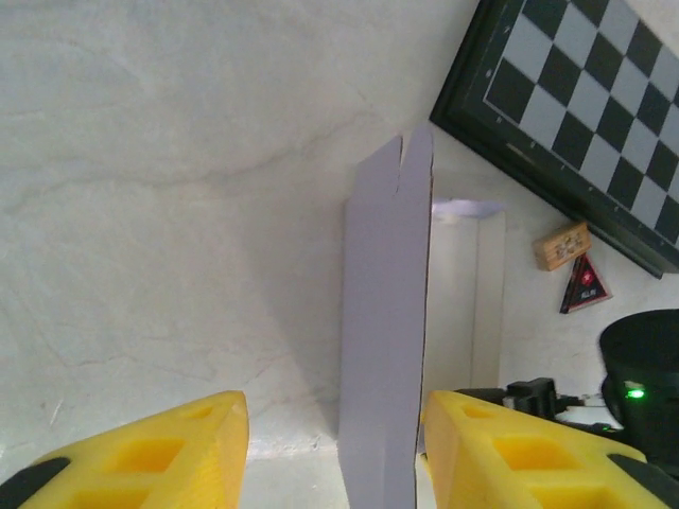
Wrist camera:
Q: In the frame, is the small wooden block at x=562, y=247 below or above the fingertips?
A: Above.
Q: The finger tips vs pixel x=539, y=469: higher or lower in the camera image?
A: Higher.
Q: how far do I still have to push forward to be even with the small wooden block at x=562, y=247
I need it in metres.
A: 0.295 metres.
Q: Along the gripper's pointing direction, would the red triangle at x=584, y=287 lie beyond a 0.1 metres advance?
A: Yes.
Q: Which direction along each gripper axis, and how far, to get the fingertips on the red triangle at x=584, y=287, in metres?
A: Right: 0.258 metres, then down: 0.144 metres, then forward: 0.299 metres.
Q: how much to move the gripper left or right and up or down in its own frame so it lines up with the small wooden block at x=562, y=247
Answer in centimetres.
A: Right: 22.2 centimetres, then down: 9.6 centimetres.
